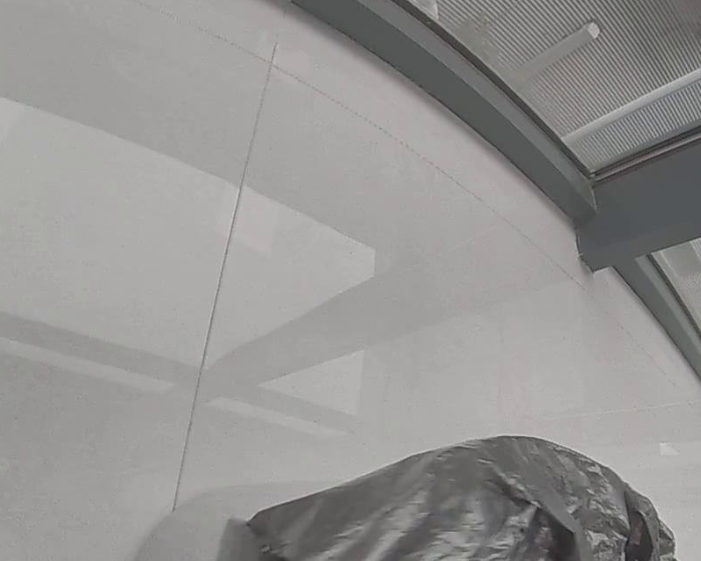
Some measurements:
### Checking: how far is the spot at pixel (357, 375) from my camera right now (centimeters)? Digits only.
42.9

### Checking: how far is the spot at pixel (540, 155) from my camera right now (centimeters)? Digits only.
77.2

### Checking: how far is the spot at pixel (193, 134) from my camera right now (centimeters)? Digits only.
41.1

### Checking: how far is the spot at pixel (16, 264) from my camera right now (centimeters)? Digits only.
27.3

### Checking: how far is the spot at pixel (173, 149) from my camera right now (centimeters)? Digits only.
39.2

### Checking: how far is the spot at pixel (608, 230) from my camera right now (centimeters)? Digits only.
83.4

